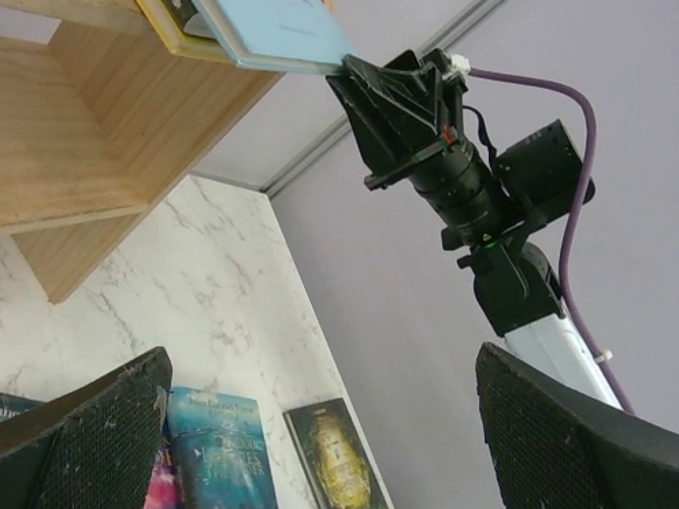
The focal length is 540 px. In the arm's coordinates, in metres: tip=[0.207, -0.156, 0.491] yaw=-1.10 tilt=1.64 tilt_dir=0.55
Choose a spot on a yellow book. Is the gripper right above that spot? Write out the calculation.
Yellow book: at (162, 0)
Spot straight below the gripper: below the image
Error right in the image ≈ -0.083 m
Error up in the image ≈ 0.213 m
Image right, in the arm's axes = (cos(yaw), sin(yaw)) = (cos(-1.10), sin(-1.10)) = (0.454, -0.891)
Image up, in the arm's axes = (-sin(yaw), cos(yaw)) = (0.891, 0.454)
Move = error right · image right + error up · image up = -0.083 · (0.454, -0.891) + 0.213 · (0.891, 0.454) = (0.152, 0.171) m
Target = tip + move = (0.207, -0.156) + (0.152, 0.171) = (0.359, 0.015) m
Length of the move = √(0.152² + 0.171²) = 0.229 m
Lined up (within 0.02 m)? 0.229 ≥ 0.02, so no
